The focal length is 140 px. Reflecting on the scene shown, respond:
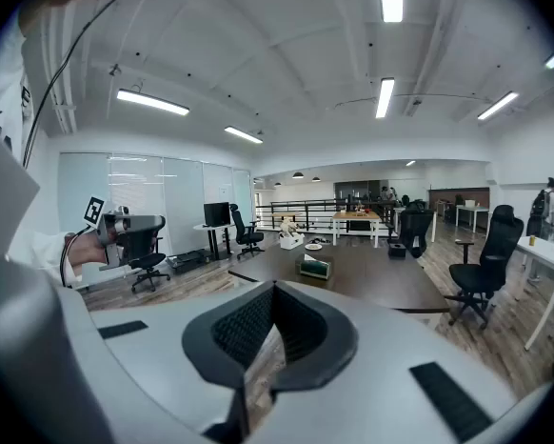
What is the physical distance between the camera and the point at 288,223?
135.5 cm

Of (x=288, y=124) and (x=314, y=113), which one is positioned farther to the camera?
(x=288, y=124)

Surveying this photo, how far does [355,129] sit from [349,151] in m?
0.737

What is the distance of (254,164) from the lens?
538.5 cm

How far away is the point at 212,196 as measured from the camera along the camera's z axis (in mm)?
3865

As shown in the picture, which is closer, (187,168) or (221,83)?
(221,83)

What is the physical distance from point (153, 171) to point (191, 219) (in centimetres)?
145.8

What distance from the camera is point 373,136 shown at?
3.196 metres

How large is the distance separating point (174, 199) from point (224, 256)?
1.780m

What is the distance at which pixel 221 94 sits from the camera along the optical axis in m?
2.526

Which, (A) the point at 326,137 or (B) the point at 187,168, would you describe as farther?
(A) the point at 326,137

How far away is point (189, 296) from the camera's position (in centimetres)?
172.6

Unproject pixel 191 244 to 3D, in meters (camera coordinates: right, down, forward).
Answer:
(-2.128, 0.581, 3.303)

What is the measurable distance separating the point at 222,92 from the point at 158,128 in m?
1.721

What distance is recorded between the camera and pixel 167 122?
100.09 inches

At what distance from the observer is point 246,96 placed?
2.707m

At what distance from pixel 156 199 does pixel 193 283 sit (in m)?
2.019

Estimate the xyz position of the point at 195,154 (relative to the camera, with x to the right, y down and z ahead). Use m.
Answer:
(-2.189, -1.772, 3.320)

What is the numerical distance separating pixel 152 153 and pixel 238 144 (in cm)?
289.9

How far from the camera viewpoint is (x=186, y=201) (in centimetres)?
318.4

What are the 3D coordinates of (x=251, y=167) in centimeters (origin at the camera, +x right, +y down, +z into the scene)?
(-98.9, -212.9, 532.3)
